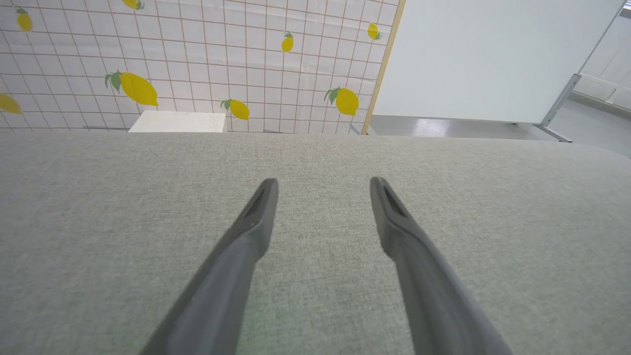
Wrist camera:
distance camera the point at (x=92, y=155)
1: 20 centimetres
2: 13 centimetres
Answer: 1: 20 centimetres
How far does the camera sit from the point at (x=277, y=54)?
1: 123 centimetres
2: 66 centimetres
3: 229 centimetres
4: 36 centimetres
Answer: 2: 66 centimetres
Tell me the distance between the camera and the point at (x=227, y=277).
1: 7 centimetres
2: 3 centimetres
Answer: 1: 7 centimetres
